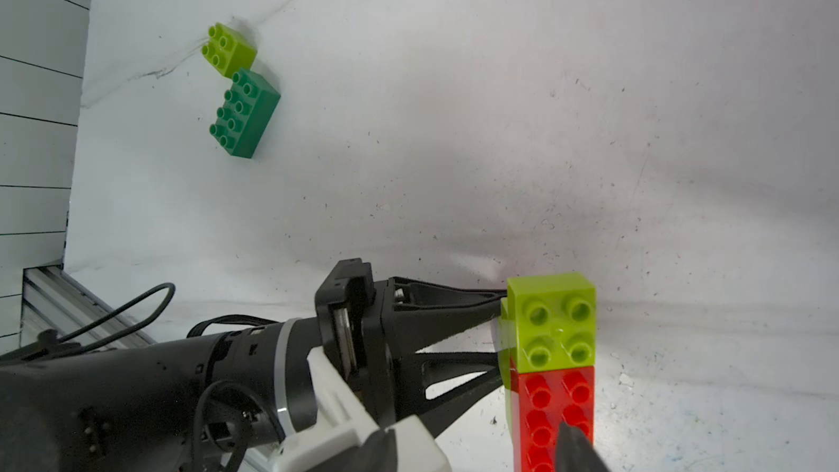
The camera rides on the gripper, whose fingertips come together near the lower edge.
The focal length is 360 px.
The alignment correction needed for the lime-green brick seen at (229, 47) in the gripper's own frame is 21.0 cm left and 9.3 cm up.
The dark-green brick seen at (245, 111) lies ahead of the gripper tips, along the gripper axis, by 25.1 cm.
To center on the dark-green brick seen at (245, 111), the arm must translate left.
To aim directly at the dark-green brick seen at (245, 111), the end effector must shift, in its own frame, up.
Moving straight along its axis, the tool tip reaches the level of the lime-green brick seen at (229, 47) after 27.7 cm.
